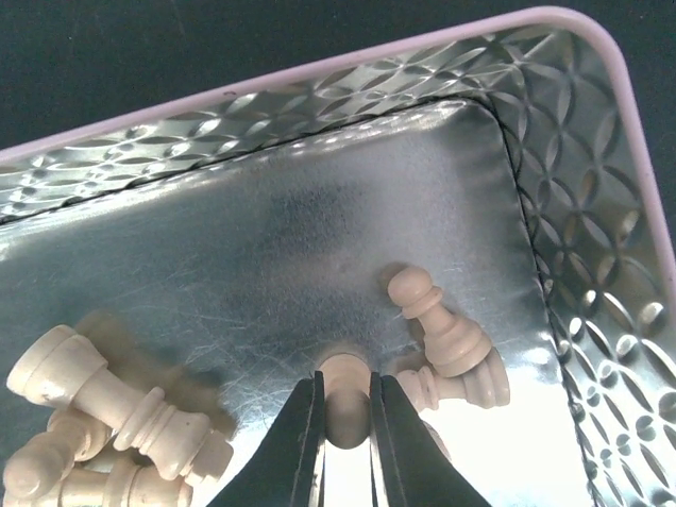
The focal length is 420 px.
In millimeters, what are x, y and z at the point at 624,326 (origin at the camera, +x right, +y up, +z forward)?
(61, -16, 88)

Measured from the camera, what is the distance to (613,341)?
0.093 meters

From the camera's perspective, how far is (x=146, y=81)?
0.111 m

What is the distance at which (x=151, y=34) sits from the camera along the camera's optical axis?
11.1cm

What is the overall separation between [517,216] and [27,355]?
0.128 meters

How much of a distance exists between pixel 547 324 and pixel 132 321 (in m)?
0.116

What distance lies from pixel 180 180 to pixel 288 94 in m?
0.051

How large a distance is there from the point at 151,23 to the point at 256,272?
0.073m

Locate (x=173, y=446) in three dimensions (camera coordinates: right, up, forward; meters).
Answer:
(-0.040, -0.047, 0.100)

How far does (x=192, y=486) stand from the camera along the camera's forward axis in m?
0.110

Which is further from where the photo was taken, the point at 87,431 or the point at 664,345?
the point at 87,431

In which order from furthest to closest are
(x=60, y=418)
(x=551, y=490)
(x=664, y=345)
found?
(x=551, y=490), (x=60, y=418), (x=664, y=345)

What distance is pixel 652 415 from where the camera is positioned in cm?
8.7

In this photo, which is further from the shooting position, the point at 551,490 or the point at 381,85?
the point at 551,490

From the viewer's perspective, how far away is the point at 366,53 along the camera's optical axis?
6.7 cm

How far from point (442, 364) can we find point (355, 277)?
0.104 ft

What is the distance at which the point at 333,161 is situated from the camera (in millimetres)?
112

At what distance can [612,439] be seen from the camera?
0.343ft

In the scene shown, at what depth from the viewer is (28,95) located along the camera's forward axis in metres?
0.110

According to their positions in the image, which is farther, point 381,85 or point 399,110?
point 399,110

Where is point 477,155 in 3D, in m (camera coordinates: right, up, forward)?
(0.038, 0.027, 0.114)

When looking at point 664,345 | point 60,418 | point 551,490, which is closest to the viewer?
point 664,345
